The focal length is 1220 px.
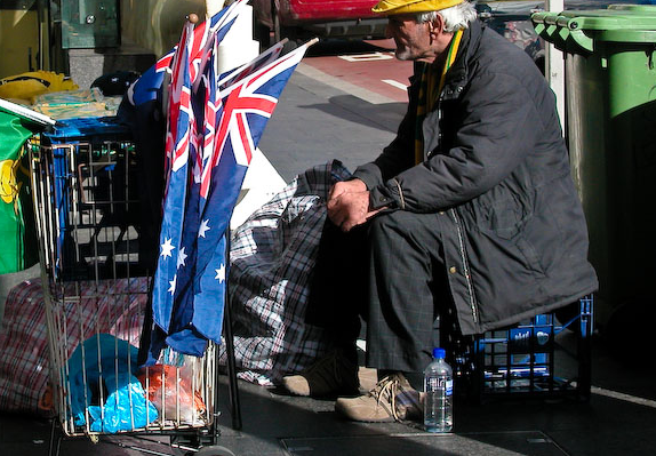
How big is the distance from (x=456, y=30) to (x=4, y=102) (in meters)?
1.60

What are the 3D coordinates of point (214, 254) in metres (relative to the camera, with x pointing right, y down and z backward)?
(-0.32, 0.07, -3.43)

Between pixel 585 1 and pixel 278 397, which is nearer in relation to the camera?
pixel 278 397

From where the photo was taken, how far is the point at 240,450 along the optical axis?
13.4ft

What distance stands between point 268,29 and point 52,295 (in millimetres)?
16965

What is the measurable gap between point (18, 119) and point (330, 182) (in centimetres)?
165

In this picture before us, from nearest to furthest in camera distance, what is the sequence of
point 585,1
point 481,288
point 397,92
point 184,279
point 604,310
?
point 184,279, point 481,288, point 604,310, point 585,1, point 397,92

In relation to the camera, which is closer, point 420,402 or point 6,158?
point 6,158

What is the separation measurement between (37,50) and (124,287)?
716cm

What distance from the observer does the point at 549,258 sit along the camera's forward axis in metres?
4.23

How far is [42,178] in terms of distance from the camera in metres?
3.55

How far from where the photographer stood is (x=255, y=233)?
5.19 m

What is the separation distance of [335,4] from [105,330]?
503 inches

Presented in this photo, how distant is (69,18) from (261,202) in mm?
2994

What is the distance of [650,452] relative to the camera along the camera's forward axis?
4.07 metres

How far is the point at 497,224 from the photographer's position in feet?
13.7

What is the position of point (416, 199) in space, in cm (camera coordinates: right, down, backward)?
(30, -10, -410)

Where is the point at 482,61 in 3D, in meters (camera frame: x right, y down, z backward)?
(0.53, -0.58, -4.20)

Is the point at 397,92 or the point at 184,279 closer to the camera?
the point at 184,279

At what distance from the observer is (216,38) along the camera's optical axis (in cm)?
348

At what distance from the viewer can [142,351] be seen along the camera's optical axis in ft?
11.5

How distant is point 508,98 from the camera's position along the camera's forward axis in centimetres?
415

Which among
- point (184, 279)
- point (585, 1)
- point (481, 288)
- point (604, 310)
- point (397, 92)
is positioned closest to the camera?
point (184, 279)
